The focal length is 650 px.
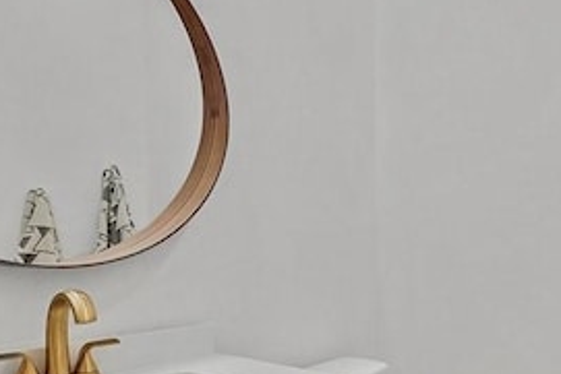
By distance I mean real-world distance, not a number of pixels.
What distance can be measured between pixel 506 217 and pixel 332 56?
0.75 m

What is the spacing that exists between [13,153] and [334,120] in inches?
36.7

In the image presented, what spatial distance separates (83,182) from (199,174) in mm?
278

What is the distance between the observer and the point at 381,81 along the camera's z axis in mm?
2231

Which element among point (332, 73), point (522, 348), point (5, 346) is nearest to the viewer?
point (5, 346)

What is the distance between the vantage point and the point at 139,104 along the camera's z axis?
5.62 ft

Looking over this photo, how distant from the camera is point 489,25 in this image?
1904 millimetres

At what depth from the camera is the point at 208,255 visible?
5.82 feet

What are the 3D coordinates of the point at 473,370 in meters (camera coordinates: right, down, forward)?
(0.58, 0.56, 1.89)

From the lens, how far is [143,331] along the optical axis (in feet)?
5.37

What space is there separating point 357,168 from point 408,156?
177 mm

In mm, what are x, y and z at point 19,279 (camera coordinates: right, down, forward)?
(-528, 201, 1498)

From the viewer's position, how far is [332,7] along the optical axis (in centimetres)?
213

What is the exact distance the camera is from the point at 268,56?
6.41ft

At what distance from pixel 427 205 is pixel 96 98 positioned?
39.1 inches

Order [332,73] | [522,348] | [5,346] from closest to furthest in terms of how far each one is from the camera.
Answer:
[5,346], [522,348], [332,73]

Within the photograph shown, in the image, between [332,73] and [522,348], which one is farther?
[332,73]

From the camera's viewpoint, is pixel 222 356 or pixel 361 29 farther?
pixel 361 29

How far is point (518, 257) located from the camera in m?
1.79

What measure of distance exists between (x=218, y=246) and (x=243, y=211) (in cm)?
13

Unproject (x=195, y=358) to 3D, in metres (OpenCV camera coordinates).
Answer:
(-0.20, 0.43, 1.68)

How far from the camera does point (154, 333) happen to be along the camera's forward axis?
163cm

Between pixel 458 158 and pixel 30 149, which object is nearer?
pixel 30 149
